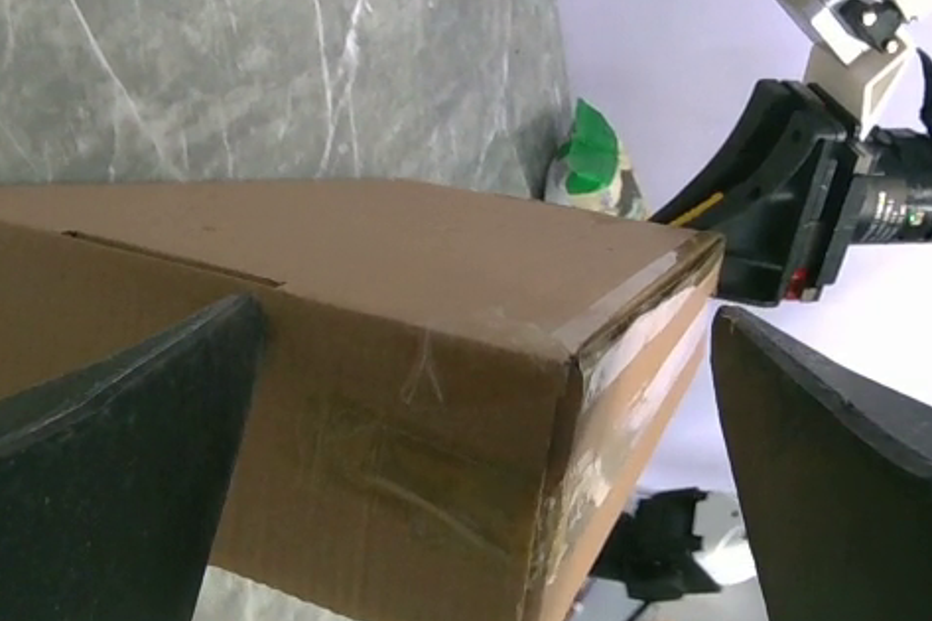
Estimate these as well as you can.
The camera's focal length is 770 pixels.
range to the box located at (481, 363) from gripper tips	20mm
